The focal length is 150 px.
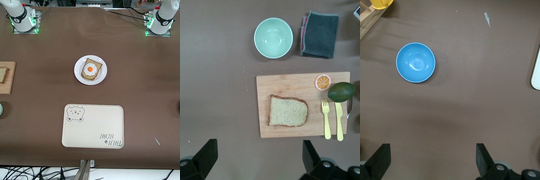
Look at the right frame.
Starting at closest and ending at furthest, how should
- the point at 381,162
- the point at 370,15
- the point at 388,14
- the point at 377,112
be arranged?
1. the point at 381,162
2. the point at 370,15
3. the point at 388,14
4. the point at 377,112

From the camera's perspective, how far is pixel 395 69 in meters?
0.54

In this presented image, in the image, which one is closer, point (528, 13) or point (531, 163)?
point (528, 13)

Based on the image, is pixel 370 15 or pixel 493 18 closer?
pixel 370 15

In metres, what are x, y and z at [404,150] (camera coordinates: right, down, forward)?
(-0.184, 0.248, 0.578)

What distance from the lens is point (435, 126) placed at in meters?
0.57

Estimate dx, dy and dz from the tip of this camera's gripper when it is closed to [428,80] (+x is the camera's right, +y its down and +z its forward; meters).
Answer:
(-0.064, -0.100, 0.386)

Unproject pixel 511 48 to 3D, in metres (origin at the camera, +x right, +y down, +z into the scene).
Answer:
(0.228, -0.153, 0.548)

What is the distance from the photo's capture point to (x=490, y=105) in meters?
0.57

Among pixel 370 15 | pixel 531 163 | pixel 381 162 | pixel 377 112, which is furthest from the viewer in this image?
pixel 531 163

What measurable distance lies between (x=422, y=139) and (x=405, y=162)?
12.0 cm

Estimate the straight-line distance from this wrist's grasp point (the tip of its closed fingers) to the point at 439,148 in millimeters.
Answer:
453

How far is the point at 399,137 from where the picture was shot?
57.1 cm

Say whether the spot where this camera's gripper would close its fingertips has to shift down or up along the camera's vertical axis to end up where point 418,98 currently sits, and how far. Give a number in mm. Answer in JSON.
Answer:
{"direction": "up", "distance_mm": 32}

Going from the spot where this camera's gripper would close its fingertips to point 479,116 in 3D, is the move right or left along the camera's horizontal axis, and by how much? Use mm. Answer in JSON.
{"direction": "right", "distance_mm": 133}

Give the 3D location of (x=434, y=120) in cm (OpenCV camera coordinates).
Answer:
(-6.3, 12.2, 56.8)

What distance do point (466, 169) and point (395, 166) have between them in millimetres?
296

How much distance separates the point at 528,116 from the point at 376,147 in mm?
624

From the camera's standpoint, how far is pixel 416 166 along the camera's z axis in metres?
0.59

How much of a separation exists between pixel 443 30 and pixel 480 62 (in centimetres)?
18.1

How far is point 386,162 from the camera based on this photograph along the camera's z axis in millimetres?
137

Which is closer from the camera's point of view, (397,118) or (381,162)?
(381,162)

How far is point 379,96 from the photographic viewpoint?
0.55m

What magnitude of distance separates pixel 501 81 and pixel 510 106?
103 mm

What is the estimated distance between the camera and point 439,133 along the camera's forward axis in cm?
57.4

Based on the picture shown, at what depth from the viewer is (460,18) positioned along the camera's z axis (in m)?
0.53

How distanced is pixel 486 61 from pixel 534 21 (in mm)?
219
